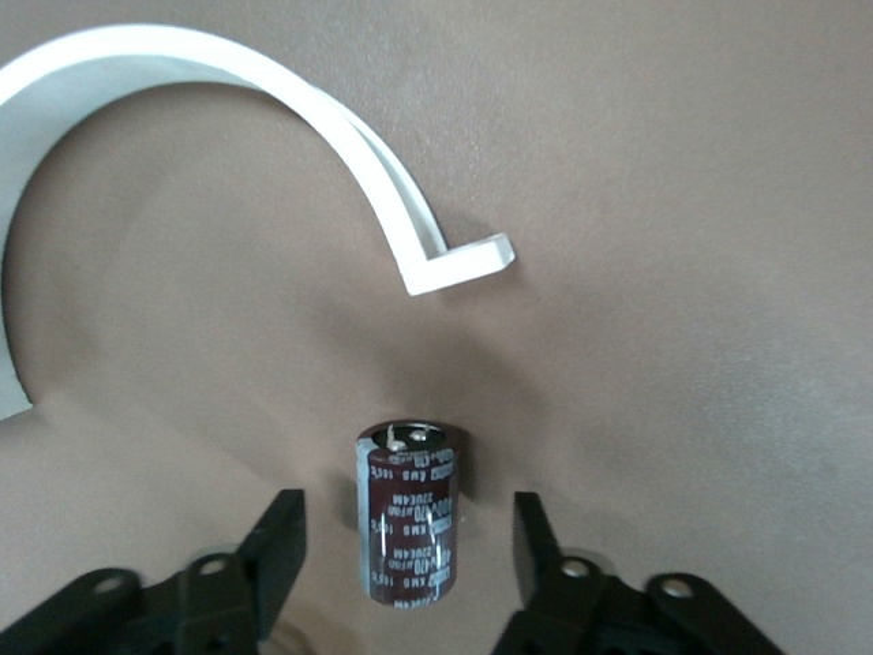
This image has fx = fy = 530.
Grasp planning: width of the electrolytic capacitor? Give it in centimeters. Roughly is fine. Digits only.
3
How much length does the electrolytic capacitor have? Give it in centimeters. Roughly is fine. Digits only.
5
